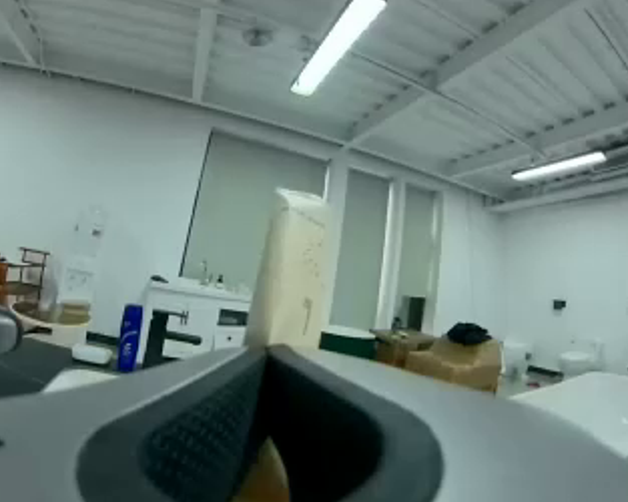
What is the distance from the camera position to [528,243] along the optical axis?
443.2 cm

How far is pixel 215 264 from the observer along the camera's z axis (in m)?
3.325

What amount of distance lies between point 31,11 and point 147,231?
2.599 meters

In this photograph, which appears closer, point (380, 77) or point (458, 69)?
point (458, 69)

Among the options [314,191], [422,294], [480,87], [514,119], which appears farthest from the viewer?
[422,294]

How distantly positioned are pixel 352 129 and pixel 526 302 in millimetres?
3724

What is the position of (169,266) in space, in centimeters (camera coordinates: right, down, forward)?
(-152.9, 19.7, 303.5)

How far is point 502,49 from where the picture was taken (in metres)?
1.717

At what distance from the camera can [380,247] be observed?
14.064ft

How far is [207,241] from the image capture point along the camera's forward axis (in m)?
3.276

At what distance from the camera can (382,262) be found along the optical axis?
14.102 ft

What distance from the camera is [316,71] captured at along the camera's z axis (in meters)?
2.044

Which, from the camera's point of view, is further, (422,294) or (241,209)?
(422,294)

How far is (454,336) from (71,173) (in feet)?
14.577

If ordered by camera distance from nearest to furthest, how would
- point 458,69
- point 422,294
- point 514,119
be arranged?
point 458,69, point 514,119, point 422,294

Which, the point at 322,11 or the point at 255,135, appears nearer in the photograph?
the point at 322,11

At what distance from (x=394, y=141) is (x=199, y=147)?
8.248 feet

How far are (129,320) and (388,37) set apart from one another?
8.212 feet

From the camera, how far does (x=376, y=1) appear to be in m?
1.325

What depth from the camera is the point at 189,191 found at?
3.118m

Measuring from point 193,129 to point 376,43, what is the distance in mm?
2198

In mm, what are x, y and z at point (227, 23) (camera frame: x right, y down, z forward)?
(-652, -1819, 1939)

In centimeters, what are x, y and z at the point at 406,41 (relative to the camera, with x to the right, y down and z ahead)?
(78.4, -160.6, 202.8)
